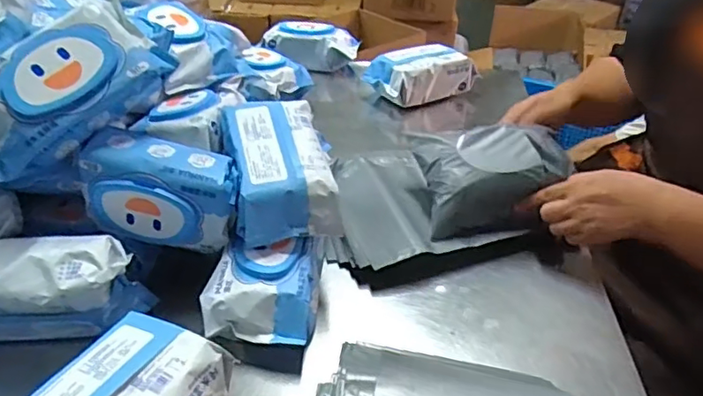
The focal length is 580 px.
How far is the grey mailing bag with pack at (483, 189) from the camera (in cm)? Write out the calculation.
Opposite edges: (420, 167), (573, 167)
Physical size ≈ 19.0 cm
Size in pixels = 573 − 420 = 153 px
Depth = focal length × physical size ÷ size in pixels = 580 × 19.0 ÷ 153 = 72.0 cm
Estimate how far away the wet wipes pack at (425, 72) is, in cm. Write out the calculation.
Opposite edges: (362, 80), (471, 59)
Physical size ≈ 20.1 cm
Size in pixels = √((471 − 362)² + (80 − 59)²) = 111 px
Depth = focal length × physical size ÷ size in pixels = 580 × 20.1 ÷ 111 = 105.0 cm
